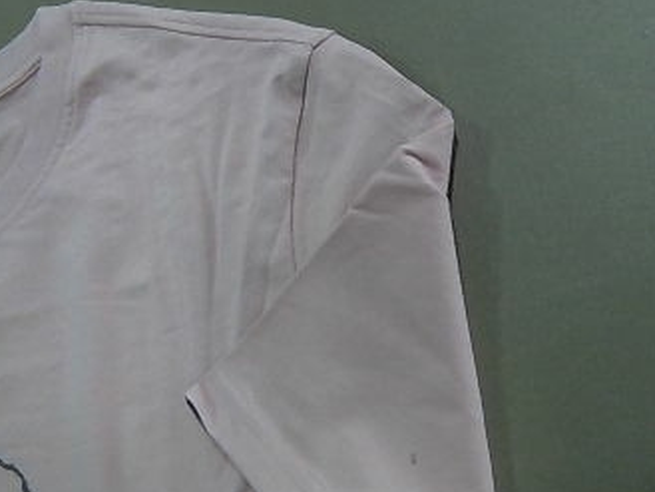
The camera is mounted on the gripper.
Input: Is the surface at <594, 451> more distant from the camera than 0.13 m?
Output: yes
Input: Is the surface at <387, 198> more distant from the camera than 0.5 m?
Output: no
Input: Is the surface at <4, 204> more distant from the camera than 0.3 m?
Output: yes
